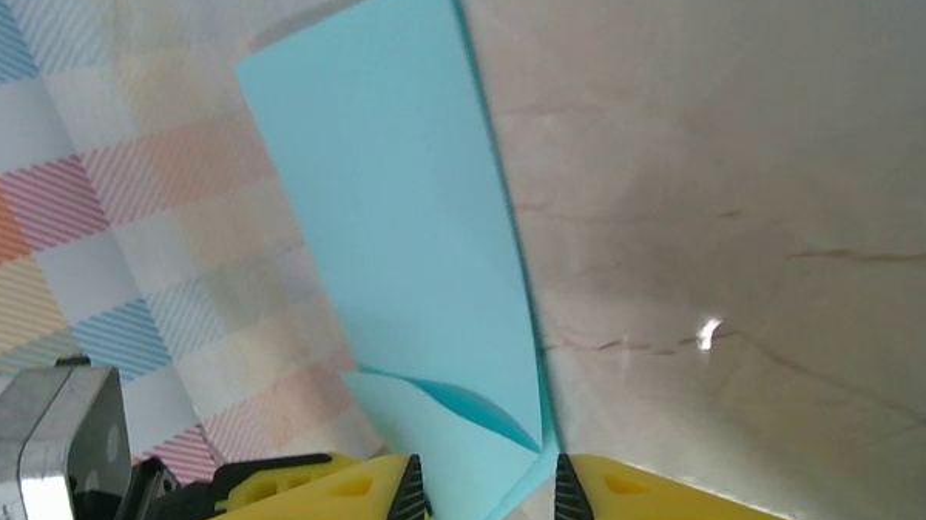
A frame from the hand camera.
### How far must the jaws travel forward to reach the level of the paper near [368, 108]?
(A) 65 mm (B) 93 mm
(A)

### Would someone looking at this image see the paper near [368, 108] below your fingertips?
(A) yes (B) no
(B)

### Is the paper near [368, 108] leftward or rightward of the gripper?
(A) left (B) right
(A)

